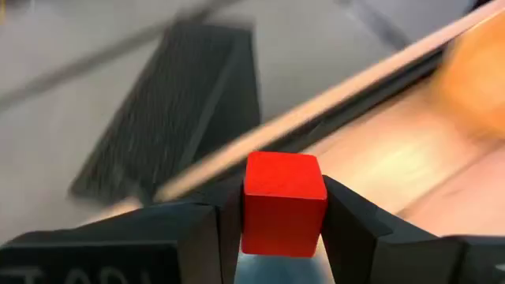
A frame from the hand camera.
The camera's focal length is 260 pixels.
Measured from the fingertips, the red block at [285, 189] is 0.8 inches away.
